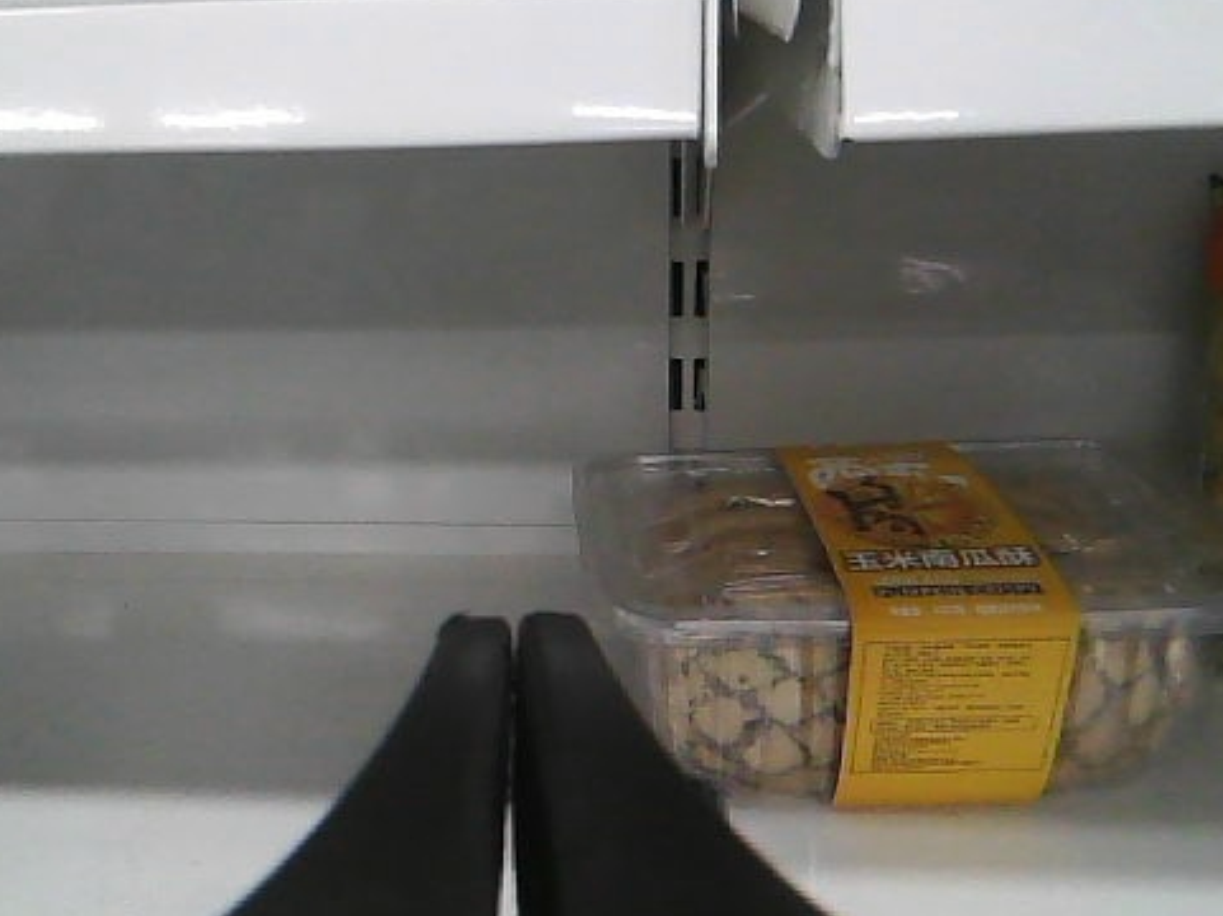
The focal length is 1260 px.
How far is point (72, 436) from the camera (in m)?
0.679
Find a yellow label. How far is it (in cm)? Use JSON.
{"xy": [964, 622], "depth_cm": 41.2}
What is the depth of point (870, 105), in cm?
20.6
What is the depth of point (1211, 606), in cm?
41.3
